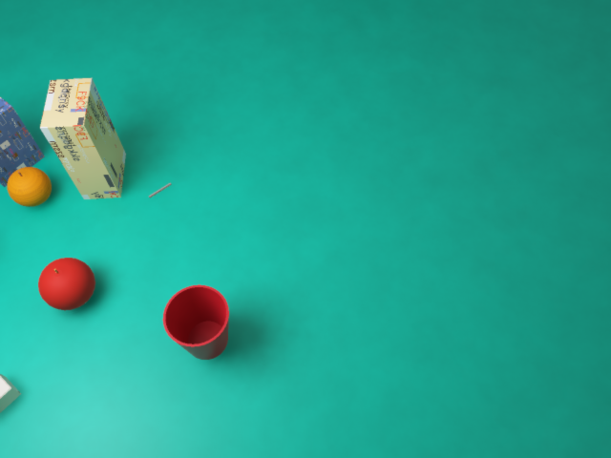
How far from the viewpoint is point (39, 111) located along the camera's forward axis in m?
0.981

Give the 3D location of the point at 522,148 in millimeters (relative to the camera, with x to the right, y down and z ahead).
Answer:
(361, -134, 935)

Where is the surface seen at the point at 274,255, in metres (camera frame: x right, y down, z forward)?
(-0.046, 0.039, 0.835)

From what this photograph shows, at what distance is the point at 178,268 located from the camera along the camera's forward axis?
824 millimetres

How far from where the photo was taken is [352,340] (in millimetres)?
768

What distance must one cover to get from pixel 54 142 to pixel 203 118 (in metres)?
0.273

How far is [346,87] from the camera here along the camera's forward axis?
100.7 centimetres

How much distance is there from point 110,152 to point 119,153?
50mm

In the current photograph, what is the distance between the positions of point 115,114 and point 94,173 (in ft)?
0.614

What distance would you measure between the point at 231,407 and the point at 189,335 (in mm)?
115

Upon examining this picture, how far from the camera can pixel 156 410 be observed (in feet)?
2.366

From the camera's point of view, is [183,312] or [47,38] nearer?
[183,312]

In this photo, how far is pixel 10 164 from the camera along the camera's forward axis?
0.882 metres

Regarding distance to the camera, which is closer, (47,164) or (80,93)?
(80,93)

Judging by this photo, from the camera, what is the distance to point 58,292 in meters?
0.741

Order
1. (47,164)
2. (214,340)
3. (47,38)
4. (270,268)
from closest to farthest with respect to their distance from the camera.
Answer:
(214,340), (270,268), (47,164), (47,38)

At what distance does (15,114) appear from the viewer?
0.839 m

